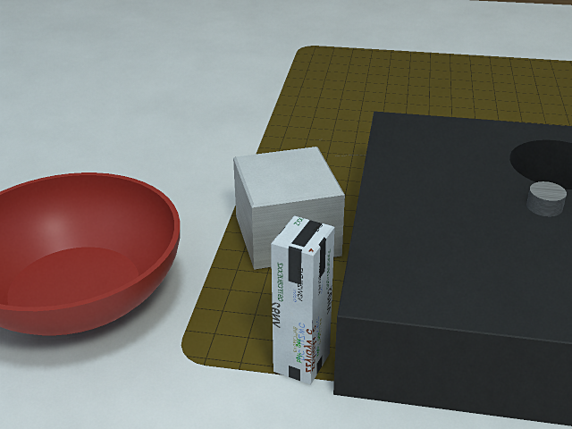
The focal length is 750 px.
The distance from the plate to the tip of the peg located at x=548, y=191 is 0.9 cm.
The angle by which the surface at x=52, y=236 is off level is 43°.
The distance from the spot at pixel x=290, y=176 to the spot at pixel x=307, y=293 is 10.8 cm.
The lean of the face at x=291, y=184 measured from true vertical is 90°.
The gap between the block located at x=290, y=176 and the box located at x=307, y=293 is 5.7 cm.
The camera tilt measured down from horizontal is 35°.
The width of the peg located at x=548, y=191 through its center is 1.7 cm.
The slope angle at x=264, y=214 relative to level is 90°.
